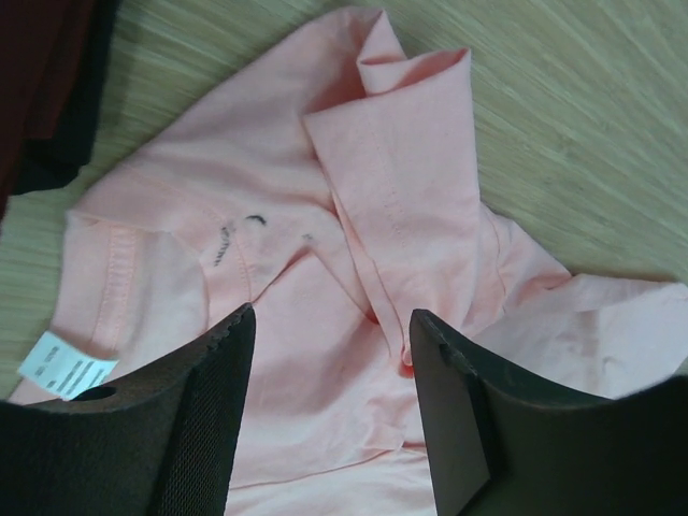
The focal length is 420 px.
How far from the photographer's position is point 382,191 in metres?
0.218

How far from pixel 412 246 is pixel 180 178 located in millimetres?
130

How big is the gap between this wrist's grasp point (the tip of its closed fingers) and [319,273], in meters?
0.088

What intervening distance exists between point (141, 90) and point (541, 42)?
21.3 centimetres

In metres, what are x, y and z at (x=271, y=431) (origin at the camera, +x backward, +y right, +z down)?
(-0.270, -0.047, 0.110)

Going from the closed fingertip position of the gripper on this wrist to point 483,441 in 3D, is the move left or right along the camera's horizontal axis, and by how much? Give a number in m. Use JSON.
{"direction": "right", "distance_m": 0.029}

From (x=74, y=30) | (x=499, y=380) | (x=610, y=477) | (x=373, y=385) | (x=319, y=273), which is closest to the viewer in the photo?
(x=610, y=477)

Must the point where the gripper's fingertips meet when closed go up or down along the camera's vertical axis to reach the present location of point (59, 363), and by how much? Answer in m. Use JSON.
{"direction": "down", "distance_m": 0.028}

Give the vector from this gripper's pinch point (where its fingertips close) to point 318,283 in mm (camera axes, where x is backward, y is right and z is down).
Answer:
(-89, -11, -5)

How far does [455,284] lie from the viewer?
10.32 inches

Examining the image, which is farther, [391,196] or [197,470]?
[391,196]

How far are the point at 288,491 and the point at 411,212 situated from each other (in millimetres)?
223

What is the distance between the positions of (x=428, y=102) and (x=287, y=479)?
26.4 centimetres

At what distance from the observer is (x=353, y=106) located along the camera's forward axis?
0.605ft

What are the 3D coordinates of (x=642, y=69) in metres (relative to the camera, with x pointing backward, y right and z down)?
(-0.281, 0.200, -0.129)

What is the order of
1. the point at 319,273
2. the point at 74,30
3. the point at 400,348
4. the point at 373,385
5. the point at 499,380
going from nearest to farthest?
the point at 499,380 → the point at 74,30 → the point at 319,273 → the point at 400,348 → the point at 373,385

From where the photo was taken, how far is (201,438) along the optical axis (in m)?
0.089

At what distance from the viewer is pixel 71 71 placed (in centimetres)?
12.4

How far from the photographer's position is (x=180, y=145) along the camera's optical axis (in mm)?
175

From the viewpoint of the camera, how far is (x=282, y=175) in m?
0.204

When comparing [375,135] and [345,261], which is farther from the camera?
[345,261]

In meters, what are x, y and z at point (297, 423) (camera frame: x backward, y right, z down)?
(-0.277, -0.031, 0.107)

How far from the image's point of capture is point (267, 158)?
197 mm

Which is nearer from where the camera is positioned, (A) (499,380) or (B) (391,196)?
(A) (499,380)

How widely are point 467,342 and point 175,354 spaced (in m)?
0.070

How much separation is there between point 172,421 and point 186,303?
14.3 cm

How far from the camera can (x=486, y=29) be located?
0.719 ft
